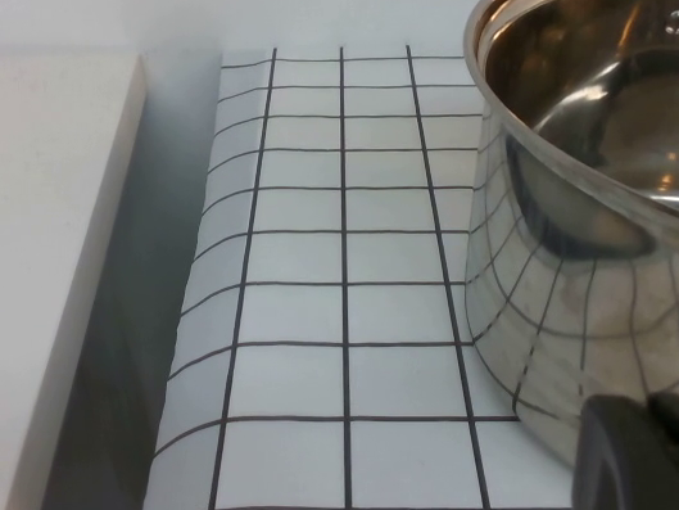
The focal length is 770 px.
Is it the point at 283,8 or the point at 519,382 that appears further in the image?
the point at 283,8

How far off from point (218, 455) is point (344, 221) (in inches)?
6.30

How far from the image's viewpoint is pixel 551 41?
347 millimetres

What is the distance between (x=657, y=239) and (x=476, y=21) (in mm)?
120

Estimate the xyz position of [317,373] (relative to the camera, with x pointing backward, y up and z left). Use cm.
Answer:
(-33.6, -5.1, 0.9)

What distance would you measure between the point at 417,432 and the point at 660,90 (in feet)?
0.693

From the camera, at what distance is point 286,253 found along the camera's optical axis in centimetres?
40.0

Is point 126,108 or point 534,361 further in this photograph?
point 126,108

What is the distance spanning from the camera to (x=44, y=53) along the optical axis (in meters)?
0.597

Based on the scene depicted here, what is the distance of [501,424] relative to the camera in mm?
312

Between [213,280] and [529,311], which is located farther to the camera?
[213,280]

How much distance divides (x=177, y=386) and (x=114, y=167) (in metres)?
0.202

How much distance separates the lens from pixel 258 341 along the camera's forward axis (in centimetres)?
35.2

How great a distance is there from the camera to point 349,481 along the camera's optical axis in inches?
11.56

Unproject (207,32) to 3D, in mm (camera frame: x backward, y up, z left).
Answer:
(-590, 169, 100)

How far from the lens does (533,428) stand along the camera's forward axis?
299 millimetres

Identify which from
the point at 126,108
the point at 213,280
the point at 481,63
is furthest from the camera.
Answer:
the point at 126,108

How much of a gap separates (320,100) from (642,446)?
0.458 meters

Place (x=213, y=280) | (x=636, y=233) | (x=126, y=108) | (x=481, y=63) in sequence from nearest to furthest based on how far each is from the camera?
1. (x=636, y=233)
2. (x=481, y=63)
3. (x=213, y=280)
4. (x=126, y=108)

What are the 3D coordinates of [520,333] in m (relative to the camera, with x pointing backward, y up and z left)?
(-0.289, -0.029, -0.067)

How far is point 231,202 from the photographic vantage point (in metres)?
0.445

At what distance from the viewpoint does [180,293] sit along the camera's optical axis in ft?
2.454

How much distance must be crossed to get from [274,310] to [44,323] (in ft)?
0.354
